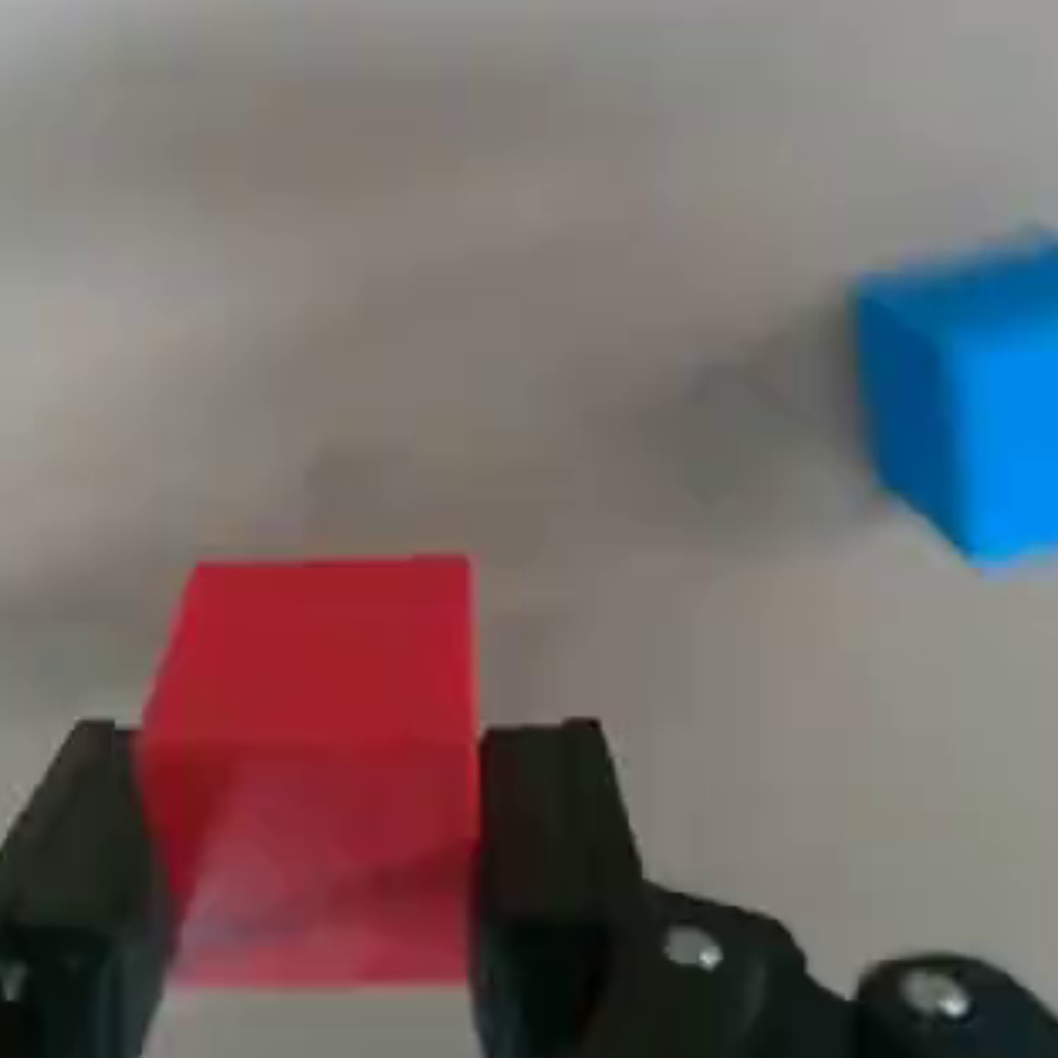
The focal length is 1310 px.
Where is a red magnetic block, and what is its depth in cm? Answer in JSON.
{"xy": [316, 755], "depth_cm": 11.8}
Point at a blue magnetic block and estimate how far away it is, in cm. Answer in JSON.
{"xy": [1025, 393], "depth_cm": 18.1}
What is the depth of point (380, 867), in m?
0.122
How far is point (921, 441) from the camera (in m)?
0.197
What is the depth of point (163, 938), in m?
0.120
